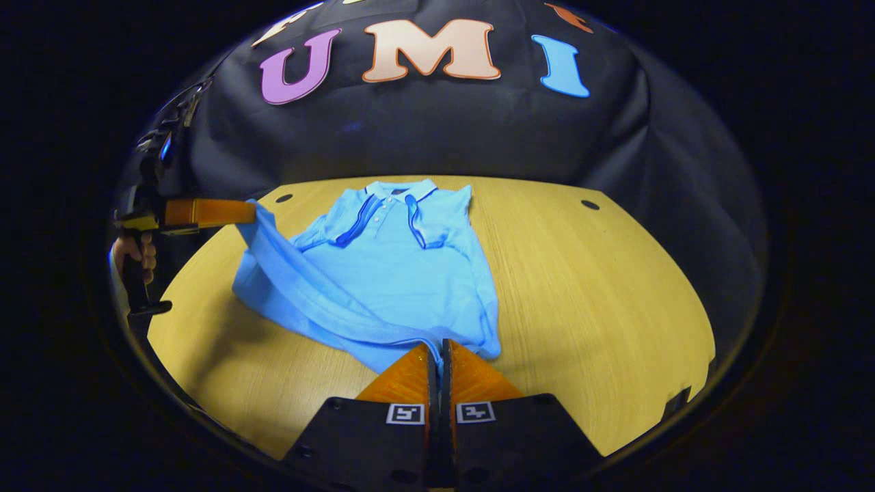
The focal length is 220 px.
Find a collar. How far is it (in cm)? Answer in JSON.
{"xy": [381, 188], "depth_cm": 44.5}
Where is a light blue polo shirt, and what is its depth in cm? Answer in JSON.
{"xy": [374, 284], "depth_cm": 24.0}
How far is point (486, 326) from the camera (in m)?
0.198
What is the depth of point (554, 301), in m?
0.220
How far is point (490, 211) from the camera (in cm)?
39.6
